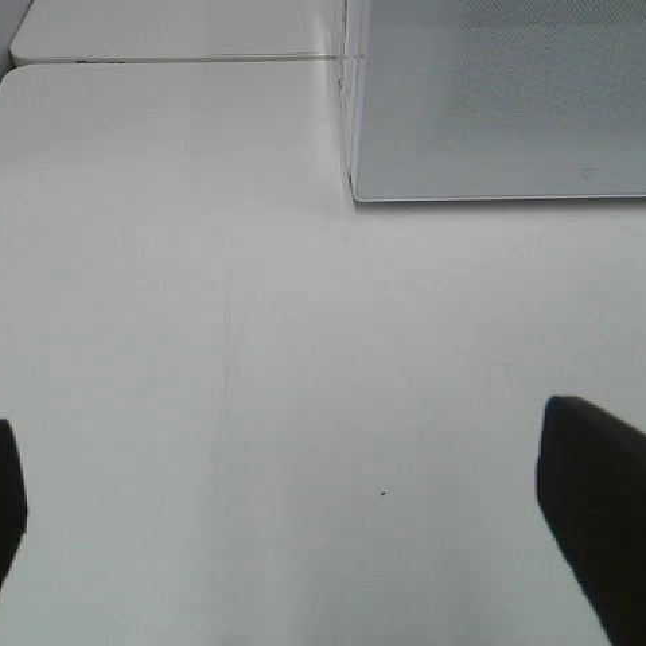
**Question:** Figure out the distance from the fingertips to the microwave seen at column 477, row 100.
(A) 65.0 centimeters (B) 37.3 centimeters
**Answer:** B

